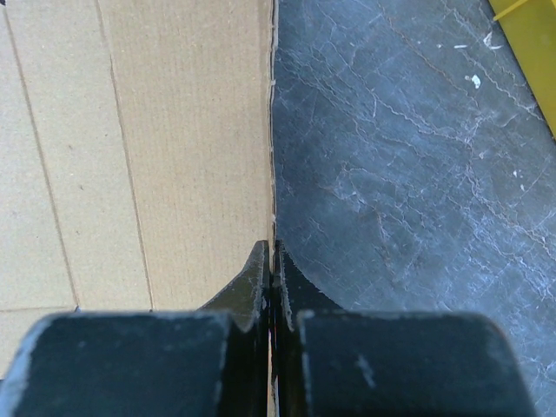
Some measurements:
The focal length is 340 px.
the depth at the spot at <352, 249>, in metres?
Looks like 0.22 m.

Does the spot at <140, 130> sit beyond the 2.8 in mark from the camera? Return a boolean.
true

